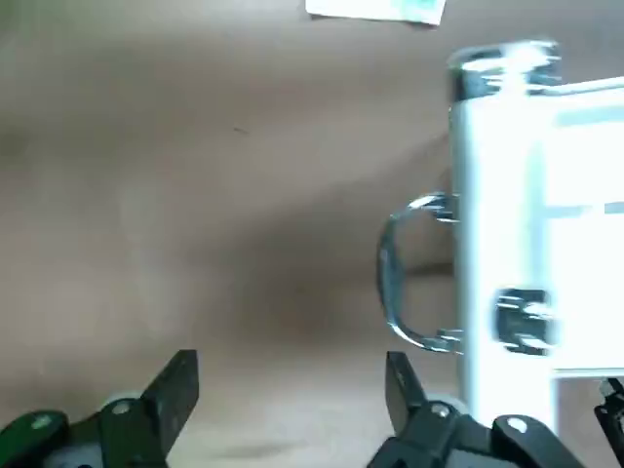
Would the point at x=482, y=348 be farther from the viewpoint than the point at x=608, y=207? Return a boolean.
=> false
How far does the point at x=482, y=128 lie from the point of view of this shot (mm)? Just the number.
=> 177
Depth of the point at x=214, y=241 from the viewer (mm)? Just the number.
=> 472
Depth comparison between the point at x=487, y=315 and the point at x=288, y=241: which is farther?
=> point at x=288, y=241
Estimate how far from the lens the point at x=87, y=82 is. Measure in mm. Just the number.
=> 455
